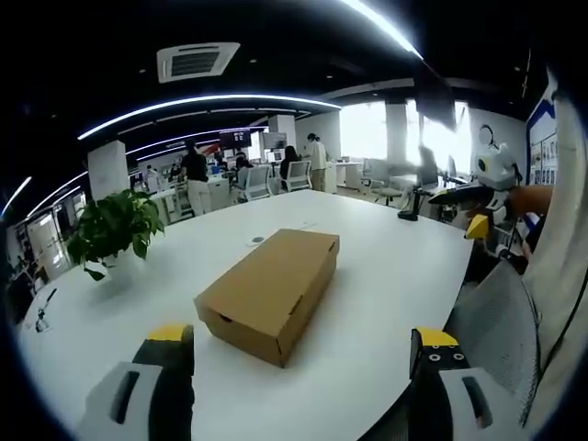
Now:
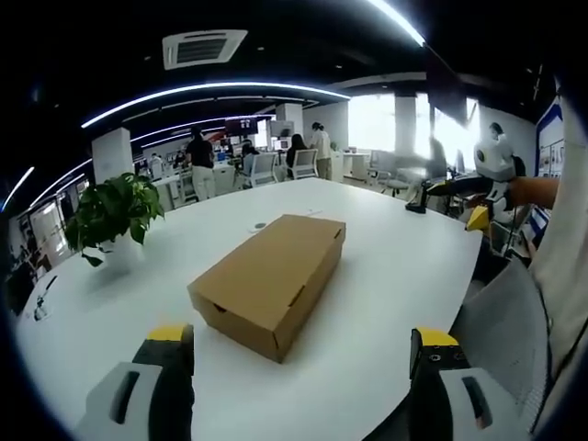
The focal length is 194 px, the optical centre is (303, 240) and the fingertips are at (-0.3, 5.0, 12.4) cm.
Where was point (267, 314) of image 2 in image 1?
[270, 322]
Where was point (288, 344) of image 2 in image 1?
[289, 350]
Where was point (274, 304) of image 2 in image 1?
[276, 313]
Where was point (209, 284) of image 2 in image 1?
[213, 297]
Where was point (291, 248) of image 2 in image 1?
[289, 261]
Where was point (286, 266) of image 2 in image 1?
[285, 279]
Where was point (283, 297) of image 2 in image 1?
[283, 306]
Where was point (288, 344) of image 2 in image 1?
[289, 349]
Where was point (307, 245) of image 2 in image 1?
[303, 258]
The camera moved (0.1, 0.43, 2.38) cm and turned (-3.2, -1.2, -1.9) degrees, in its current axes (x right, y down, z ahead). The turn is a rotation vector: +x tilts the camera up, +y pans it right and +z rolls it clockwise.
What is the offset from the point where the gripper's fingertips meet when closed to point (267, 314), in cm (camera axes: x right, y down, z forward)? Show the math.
Match in image 1: (270, 322)
Lens distortion: small
Without the rotation = (270, 322) rotated by (3.2, 1.2, 1.9) degrees = (272, 308)
Shift in y = 308 - 314 = -6 px, too small to triangulate
Estimated depth: about 20.7 cm
Right of the camera: about -4.0 cm
Down from the camera: about 8.4 cm
Offset = (right, down, depth) - fingertips = (-4.0, 8.4, 20.7) - (-0.3, 5.0, 12.4) = (-3.7, 3.4, 8.3) cm
Is that point where the fingertips would close? no
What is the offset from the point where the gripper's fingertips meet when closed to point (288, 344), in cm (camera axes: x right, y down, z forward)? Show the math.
Match in image 1: (289, 350)
Lens distortion: too large to triangulate
Estimated depth: about 24.2 cm
Right of the camera: about -2.1 cm
Down from the camera: about 14.6 cm
Offset = (right, down, depth) - fingertips = (-2.1, 14.6, 24.2) - (-0.3, 5.0, 12.4) = (-1.8, 9.6, 11.8) cm
Is that point where the fingertips would close? no
